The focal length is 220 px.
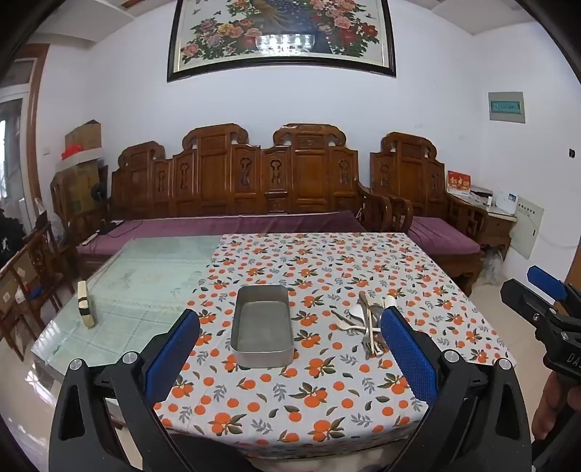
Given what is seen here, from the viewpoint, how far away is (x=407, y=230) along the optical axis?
3.476 ft

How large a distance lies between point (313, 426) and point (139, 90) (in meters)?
2.335

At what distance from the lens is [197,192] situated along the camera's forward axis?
5.071 feet

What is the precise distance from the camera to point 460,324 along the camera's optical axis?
0.444 m

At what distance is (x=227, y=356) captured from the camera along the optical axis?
1.355ft

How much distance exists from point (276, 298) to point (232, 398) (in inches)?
11.37

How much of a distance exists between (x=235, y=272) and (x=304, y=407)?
47.8cm

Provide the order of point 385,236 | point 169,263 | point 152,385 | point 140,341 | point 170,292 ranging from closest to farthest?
point 152,385 < point 140,341 < point 170,292 < point 169,263 < point 385,236

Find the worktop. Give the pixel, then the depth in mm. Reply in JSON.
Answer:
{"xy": [327, 261], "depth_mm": 760}

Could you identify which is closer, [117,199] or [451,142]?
[451,142]

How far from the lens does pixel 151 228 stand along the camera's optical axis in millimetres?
1362

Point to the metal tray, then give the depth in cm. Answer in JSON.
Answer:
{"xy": [262, 329], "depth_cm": 48.6}

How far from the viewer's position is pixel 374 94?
1.326 meters

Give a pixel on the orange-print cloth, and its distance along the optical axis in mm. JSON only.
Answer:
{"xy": [291, 410], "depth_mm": 308}

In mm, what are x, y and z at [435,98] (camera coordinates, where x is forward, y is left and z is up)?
(1276, -1239, 1267)

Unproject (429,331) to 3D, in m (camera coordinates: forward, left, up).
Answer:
(0.445, -0.344, -0.209)

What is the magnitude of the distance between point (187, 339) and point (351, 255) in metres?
0.752

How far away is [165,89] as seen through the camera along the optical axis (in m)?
1.270

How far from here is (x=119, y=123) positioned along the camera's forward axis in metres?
1.346

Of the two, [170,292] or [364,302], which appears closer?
[364,302]
